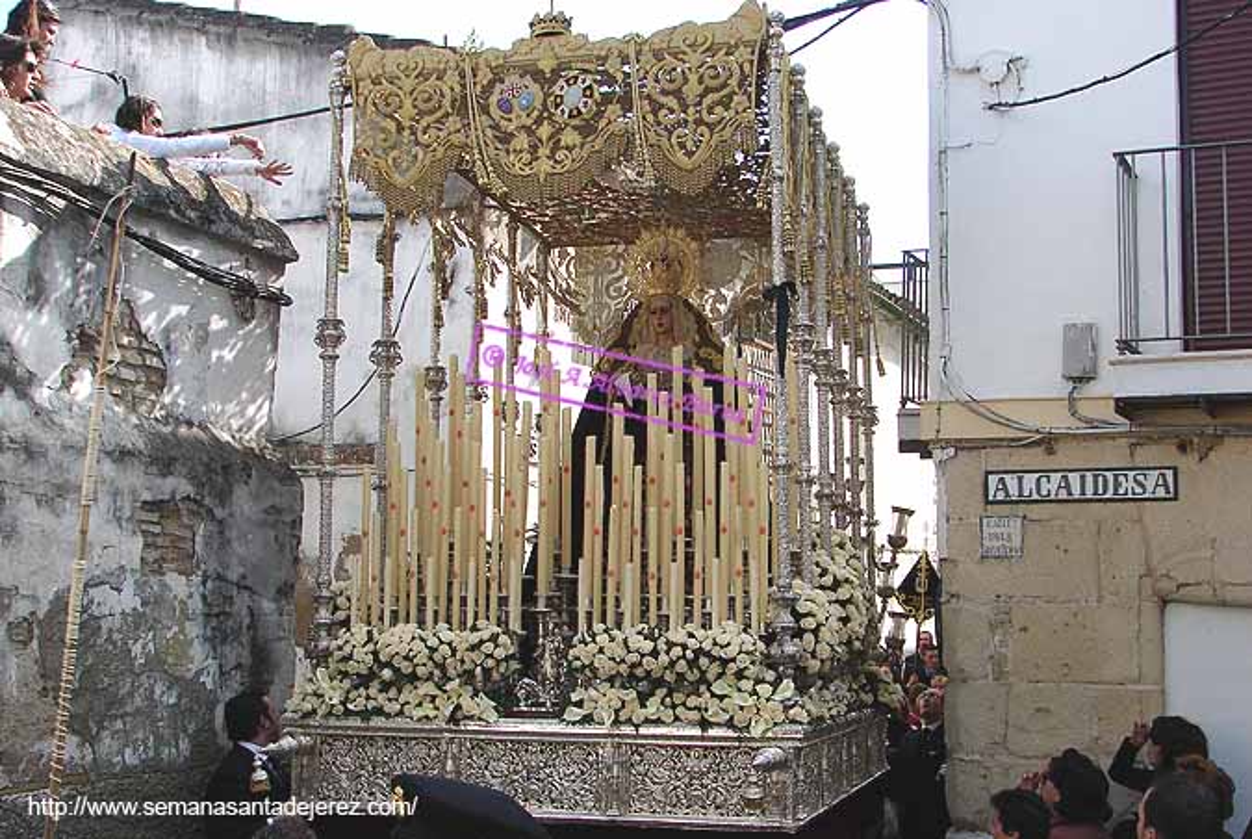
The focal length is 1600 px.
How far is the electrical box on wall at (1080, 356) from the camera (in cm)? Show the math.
Edge pixels: (1080, 322), (1080, 382)
Actual size ~ 28.2 cm
Apparent size = 382 - 322 = 60 px
Distance = focal length * actual size / apparent size = 1600 * 28.2 / 60 = 752.0 cm
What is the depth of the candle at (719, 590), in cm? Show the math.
Edge pixels: (718, 557), (717, 624)
Actual size ~ 27.2 cm
Apparent size = sqrt((718 - 717)**2 + (624 - 557)**2) = 67 px
Distance = focal length * actual size / apparent size = 1600 * 27.2 / 67 = 649.6 cm
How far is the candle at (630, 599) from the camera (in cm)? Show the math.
Edge pixels: (630, 562), (630, 627)
Actual size ~ 26.8 cm
Apparent size = 627 - 562 = 65 px
Distance = focal length * actual size / apparent size = 1600 * 26.8 / 65 = 659.7 cm
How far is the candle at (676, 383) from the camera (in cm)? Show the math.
Edge pixels: (677, 345), (676, 432)
Actual size ~ 38.8 cm
Apparent size = sqrt((677 - 676)**2 + (432 - 345)**2) = 87 px
Distance = focal length * actual size / apparent size = 1600 * 38.8 / 87 = 713.6 cm
